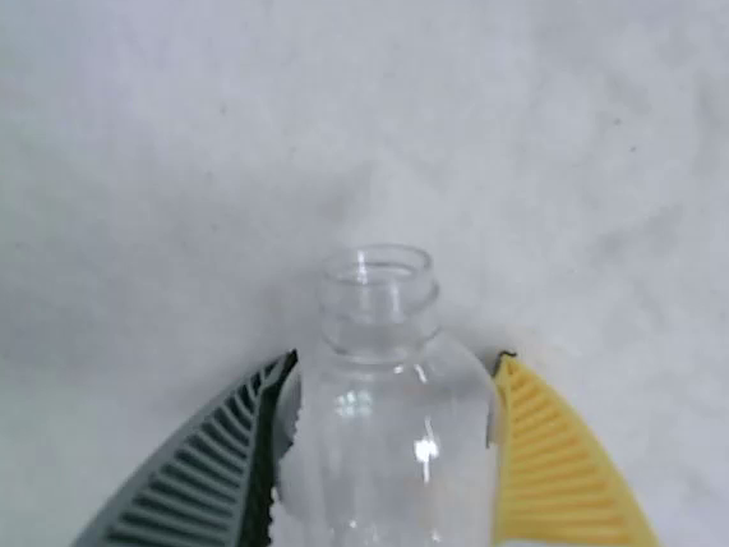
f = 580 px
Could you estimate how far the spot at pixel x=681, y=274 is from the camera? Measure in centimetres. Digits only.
11.8
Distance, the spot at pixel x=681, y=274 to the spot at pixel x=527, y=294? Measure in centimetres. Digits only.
3.1
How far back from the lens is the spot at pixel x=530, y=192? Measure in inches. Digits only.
4.4
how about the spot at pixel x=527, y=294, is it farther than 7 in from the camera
no
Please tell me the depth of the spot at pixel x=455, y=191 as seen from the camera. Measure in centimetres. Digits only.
11.2
